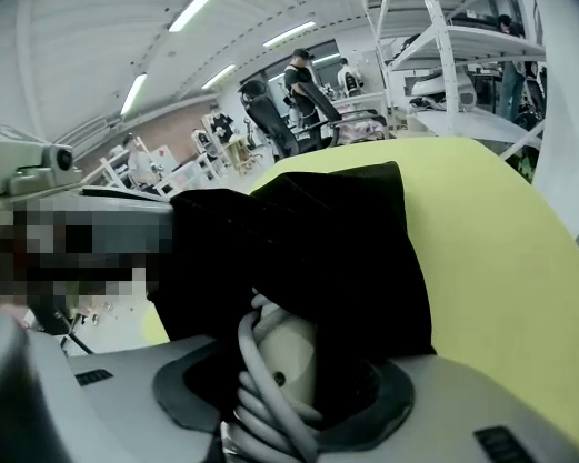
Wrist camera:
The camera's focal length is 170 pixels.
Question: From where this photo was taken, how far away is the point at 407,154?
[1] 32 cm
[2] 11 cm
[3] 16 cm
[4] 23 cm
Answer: 1

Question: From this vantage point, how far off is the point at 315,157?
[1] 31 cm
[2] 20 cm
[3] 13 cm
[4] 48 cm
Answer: 4

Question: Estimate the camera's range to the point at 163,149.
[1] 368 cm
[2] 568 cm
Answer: 1

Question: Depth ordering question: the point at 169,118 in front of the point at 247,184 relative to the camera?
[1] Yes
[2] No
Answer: 2

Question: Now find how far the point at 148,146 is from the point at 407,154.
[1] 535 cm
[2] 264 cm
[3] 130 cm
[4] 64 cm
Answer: 1

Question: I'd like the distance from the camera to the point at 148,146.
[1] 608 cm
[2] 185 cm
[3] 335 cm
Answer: 3

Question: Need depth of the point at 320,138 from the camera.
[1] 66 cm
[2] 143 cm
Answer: 2

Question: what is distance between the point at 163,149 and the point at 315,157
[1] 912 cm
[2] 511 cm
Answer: 2

